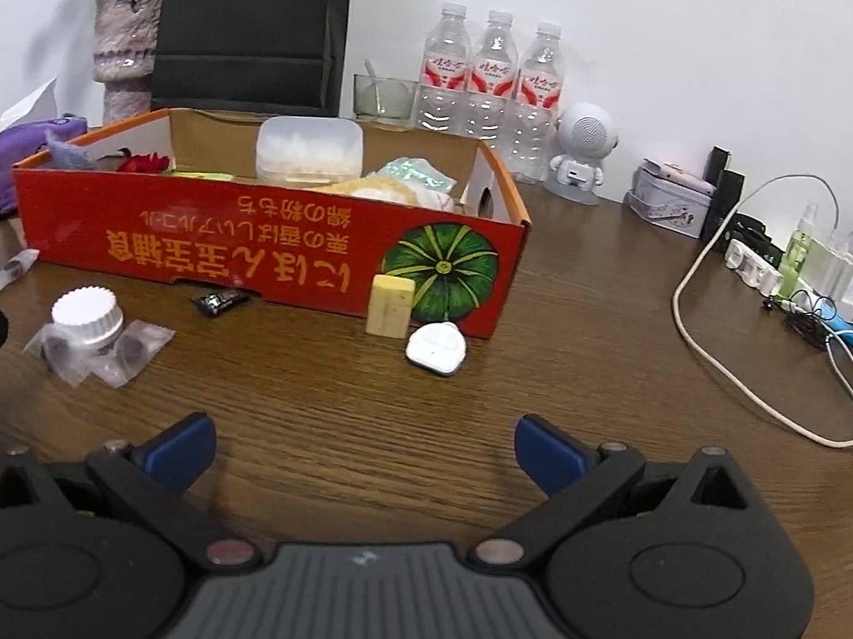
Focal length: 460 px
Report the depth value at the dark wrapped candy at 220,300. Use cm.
24.4 centimetres.

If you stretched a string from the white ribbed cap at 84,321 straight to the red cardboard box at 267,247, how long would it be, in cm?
10.4 centimetres.

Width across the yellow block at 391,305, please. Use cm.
2.2 centimetres.

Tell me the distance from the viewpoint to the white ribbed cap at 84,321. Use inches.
7.9 inches.

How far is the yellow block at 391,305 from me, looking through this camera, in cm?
23.3 centimetres.

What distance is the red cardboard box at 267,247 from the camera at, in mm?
238 millimetres.

